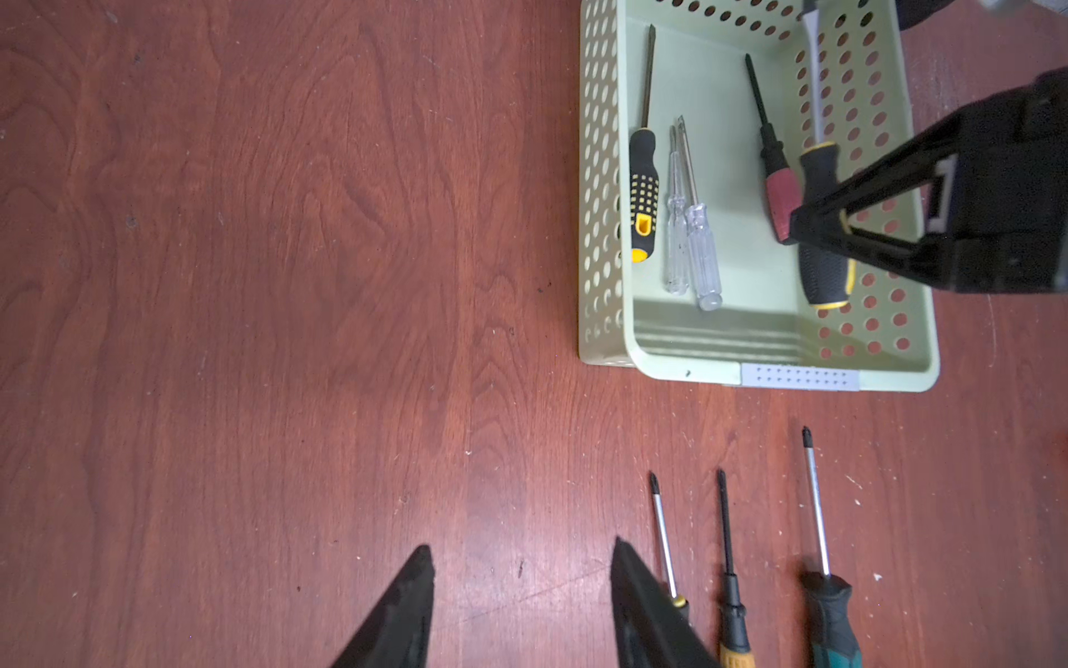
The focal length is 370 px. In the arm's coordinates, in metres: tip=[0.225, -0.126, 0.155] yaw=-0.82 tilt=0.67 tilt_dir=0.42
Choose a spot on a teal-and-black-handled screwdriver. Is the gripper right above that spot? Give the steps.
Teal-and-black-handled screwdriver: pixel (829, 599)
Where the gripper would land: (469, 463)
Gap right in the picture ≈ 0.244 m
Gap up in the picture ≈ -0.091 m
Picture right, in the arm's axes = (cos(yaw), sin(yaw)) = (cos(-0.82), sin(-0.82)) = (0.682, -0.731)
Picture up, in the arm's axes = (-sin(yaw), cos(yaw)) = (0.731, 0.682)
Move = gap right × picture right + gap up × picture up = 0.244 × (0.682, -0.731) + (-0.091) × (0.731, 0.682) = (0.100, -0.240) m
Target = tip + move = (0.225, -0.126) + (0.100, -0.240) = (0.325, -0.366) m
Length of the move = √(0.100² + (-0.240)²) = 0.260 m
Lined up (within 0.02 m)? 0.260 ≥ 0.02, so no
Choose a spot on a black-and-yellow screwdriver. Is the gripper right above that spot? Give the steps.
Black-and-yellow screwdriver: pixel (643, 140)
Where the gripper would land: (469, 463)
Gap right in the picture ≈ 0.119 m
Gap up in the picture ≈ 0.213 m
Picture right, in the arm's axes = (cos(yaw), sin(yaw)) = (cos(-0.82), sin(-0.82)) = (0.682, -0.731)
Picture up, in the arm's axes = (-sin(yaw), cos(yaw)) = (0.731, 0.682)
Move = gap right × picture right + gap up × picture up = 0.119 × (0.682, -0.731) + 0.213 × (0.731, 0.682) = (0.237, 0.058) m
Target = tip + move = (0.225, -0.126) + (0.237, 0.058) = (0.462, -0.068) m
Length of the move = √(0.237² + 0.058²) = 0.244 m
Lined up (within 0.02 m)? 0.244 ≥ 0.02, so no
